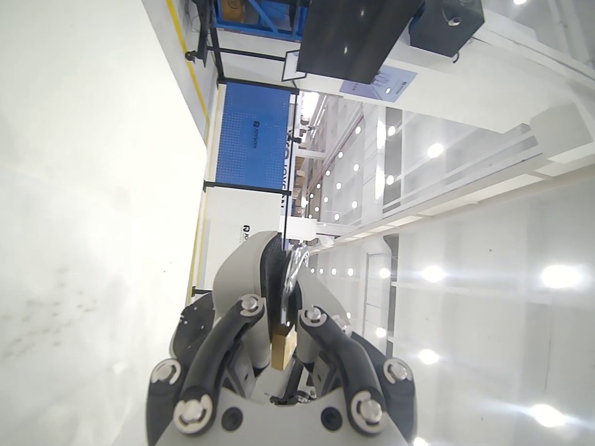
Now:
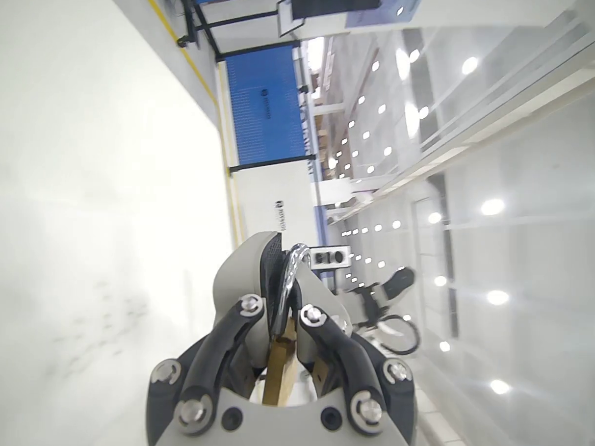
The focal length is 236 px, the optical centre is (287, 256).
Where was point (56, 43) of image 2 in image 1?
[88, 39]
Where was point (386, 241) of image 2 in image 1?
[338, 285]
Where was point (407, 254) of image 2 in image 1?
[355, 302]
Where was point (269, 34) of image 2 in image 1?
[272, 75]
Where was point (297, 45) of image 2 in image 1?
[295, 93]
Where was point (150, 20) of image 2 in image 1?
[166, 27]
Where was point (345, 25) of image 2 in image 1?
[340, 89]
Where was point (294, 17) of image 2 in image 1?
[297, 69]
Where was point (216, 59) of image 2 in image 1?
[218, 81]
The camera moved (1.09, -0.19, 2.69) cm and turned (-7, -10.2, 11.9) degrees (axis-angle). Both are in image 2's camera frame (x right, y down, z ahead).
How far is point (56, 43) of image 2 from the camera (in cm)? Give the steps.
Match in image 1: (88, 39)
Lens distortion: too large to triangulate
Depth by eye ≈ 17.0 cm
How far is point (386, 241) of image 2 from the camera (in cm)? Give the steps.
Match in image 1: (338, 285)
Lens distortion: small
Without the rotation = (338, 285) rotated by (7, 10.2, -11.9) degrees = (386, 241)
Parallax in x = 386 - 386 = 0 px, too small to triangulate
Depth by eye ≈ 628.3 cm
